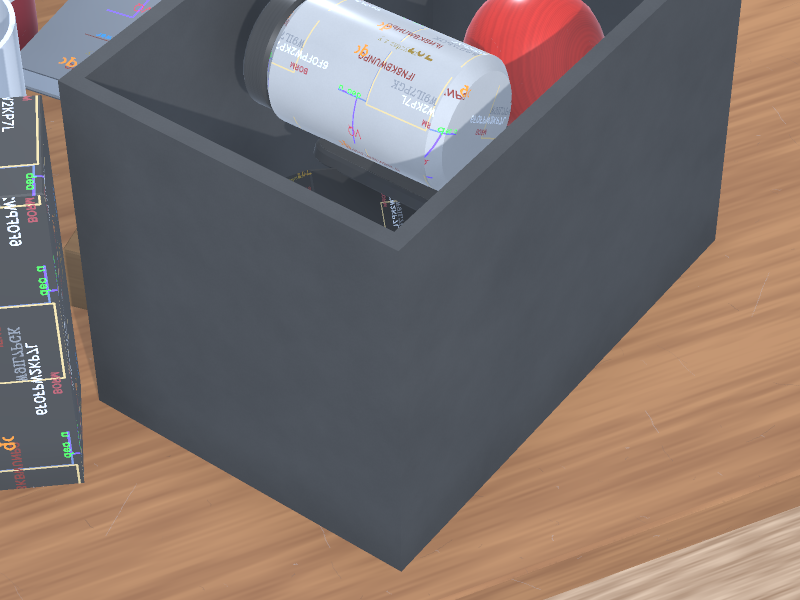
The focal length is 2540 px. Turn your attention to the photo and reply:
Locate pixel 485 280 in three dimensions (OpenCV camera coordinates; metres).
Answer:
(0.041, -0.009, 1.206)

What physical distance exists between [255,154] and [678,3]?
0.250 metres

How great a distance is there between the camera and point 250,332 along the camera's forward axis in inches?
48.32

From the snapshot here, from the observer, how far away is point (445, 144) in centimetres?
122.1

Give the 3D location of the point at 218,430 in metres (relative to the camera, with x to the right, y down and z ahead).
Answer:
(-0.093, 0.067, 1.299)

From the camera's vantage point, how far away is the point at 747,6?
159.5 centimetres

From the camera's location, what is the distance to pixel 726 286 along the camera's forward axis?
1.415 meters

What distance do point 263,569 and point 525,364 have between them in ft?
0.550

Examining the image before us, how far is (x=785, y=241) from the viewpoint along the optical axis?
144.1cm

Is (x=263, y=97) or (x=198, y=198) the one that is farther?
(x=263, y=97)

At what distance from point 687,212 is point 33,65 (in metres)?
0.414

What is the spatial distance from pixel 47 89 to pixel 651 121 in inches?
16.54

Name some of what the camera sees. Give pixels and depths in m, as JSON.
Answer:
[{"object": "jar", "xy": [378, 85], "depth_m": 1.228}]

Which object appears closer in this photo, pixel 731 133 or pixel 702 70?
pixel 702 70

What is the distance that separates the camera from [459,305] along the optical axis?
1.194 meters

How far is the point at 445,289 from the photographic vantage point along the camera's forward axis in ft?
3.849

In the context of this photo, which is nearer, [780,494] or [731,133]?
[780,494]

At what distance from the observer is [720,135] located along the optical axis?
1380mm
